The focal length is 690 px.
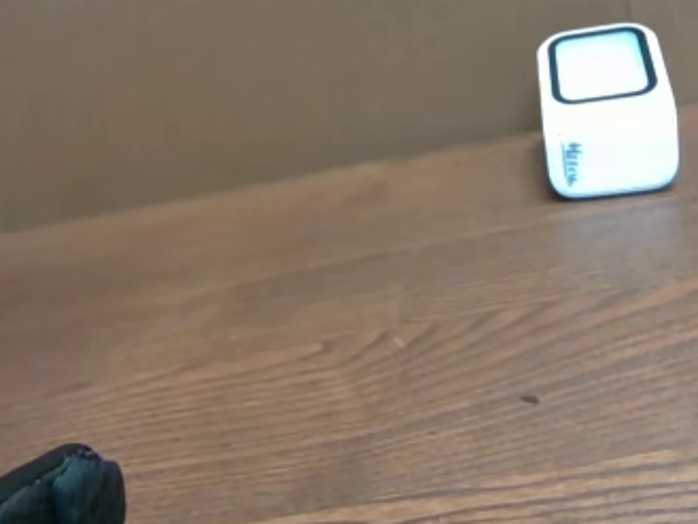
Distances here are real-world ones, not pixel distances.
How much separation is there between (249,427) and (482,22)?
389 millimetres

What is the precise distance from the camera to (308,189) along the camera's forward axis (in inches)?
24.30

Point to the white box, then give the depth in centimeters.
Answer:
(609, 113), 44.8 centimeters

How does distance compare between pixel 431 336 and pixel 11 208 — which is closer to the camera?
pixel 431 336

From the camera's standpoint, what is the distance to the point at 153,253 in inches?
23.25

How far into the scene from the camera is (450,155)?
604 millimetres

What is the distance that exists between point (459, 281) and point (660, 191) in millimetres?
165

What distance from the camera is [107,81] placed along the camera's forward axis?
2.176ft

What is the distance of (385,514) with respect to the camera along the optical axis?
304mm

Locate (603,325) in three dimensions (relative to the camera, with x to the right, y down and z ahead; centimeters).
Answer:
(14.0, 3.5, 36.4)

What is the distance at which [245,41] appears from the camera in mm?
620

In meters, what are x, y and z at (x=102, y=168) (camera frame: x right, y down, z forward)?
(-0.239, -0.093, 0.716)

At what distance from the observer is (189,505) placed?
342mm

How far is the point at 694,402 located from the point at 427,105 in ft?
1.285

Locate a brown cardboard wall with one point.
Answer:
[293,9]

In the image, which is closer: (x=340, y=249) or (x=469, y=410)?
(x=469, y=410)

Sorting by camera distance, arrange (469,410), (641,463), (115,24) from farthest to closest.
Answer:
(115,24) > (469,410) > (641,463)

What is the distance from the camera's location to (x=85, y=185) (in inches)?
28.74

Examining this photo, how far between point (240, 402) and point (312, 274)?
0.406ft
